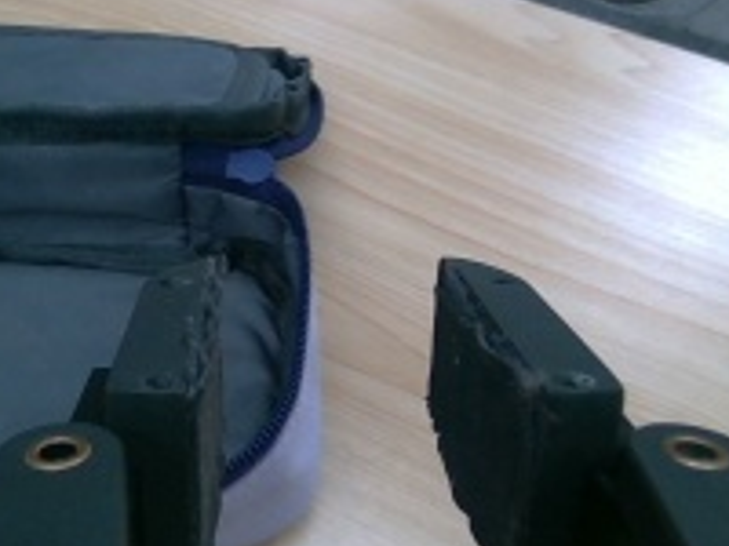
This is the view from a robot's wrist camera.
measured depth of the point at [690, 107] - 31.2 centimetres
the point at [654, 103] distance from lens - 31.1 centimetres
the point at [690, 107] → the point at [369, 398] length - 17.8 centimetres
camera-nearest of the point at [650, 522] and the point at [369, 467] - the point at [650, 522]
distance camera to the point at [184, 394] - 7.0 centimetres
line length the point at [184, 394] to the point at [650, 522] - 4.1 centimetres
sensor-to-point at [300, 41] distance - 31.4 centimetres
